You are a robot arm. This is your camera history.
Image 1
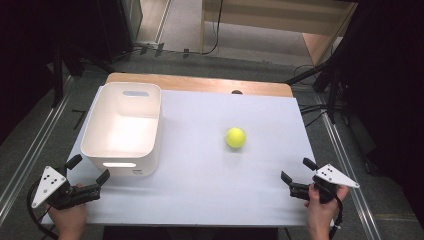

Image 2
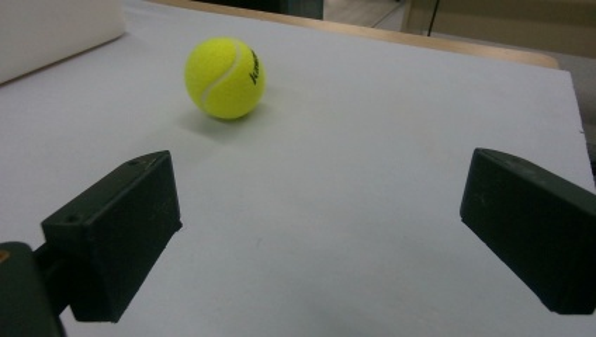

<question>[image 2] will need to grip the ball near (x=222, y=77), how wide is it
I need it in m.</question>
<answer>Approximately 0.063 meters</answer>
